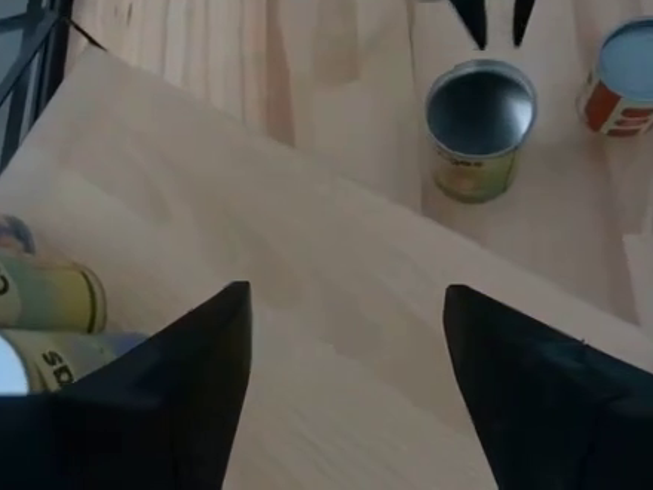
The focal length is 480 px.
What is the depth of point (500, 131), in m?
0.293
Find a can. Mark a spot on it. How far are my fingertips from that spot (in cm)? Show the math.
Where the fingertips would meet: at (359, 311), depth ~ 11.0 cm
Can: at (481, 98), depth ~ 29.9 cm
Forward = object depth - fingertip depth = 29.9 - 11.0 = 18.9 cm
Right of the fingertips ~ 9.4 cm
Down from the fingertips ~ -9.9 cm
Straight-line distance = sqrt(forward**2 + right**2 + down**2) = sqrt(18.9**2 + 9.4**2 + (-9.9)**2) = 23.3 cm
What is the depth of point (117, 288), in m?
0.278
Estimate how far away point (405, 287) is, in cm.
23.7
